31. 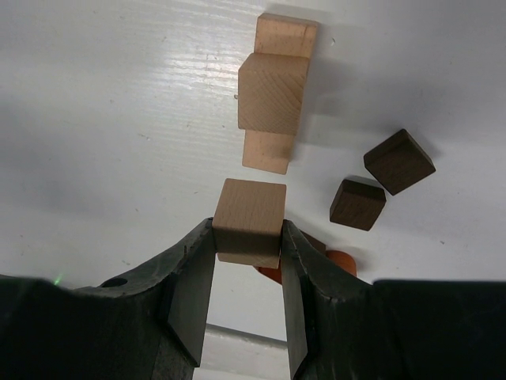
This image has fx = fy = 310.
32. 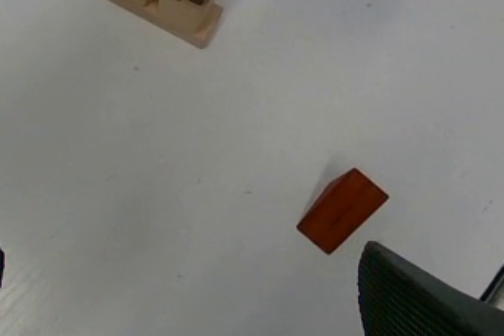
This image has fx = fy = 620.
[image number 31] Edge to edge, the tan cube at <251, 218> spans 3 centimeters.
